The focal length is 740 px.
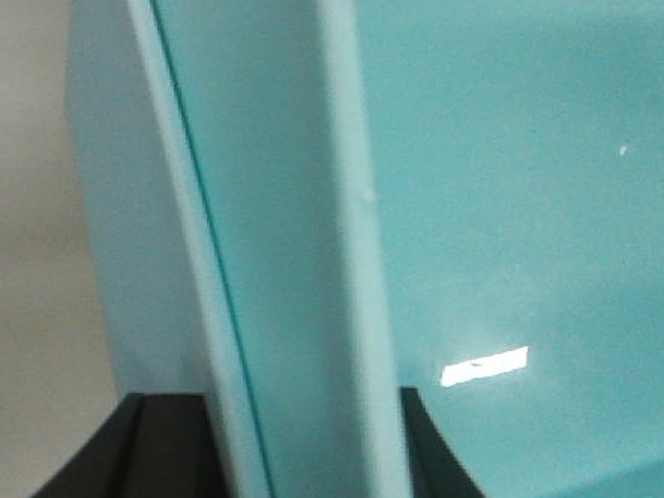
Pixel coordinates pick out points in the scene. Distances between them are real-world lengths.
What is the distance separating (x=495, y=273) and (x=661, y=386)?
2.67 inches

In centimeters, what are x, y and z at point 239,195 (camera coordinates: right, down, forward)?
(-1.2, -0.7, 9.3)

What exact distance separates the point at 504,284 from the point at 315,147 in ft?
0.466

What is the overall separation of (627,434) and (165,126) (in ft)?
0.576

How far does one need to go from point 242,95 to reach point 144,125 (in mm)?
35

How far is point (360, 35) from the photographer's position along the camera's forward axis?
19.1 cm

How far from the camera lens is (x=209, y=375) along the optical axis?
98 mm

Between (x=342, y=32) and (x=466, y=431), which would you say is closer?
(x=342, y=32)

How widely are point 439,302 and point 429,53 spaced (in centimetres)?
6.7

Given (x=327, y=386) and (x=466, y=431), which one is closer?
(x=327, y=386)

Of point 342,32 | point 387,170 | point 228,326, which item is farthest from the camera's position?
point 387,170

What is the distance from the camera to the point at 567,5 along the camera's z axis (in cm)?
22.8

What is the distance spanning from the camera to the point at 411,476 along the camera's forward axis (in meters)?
0.084

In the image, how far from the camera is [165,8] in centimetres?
10.6

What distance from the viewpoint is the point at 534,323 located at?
20.9 cm

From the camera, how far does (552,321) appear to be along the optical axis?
212 mm

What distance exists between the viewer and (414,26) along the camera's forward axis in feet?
0.654

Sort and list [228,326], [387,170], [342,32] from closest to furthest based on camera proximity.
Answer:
[342,32] < [228,326] < [387,170]

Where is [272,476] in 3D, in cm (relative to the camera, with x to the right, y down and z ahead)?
(-0.7, 2.7, 9.0)

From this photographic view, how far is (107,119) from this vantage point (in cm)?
15.4

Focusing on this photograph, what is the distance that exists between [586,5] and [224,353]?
0.612ft

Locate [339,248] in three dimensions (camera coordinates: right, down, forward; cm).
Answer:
(0.1, 0.0, 7.2)
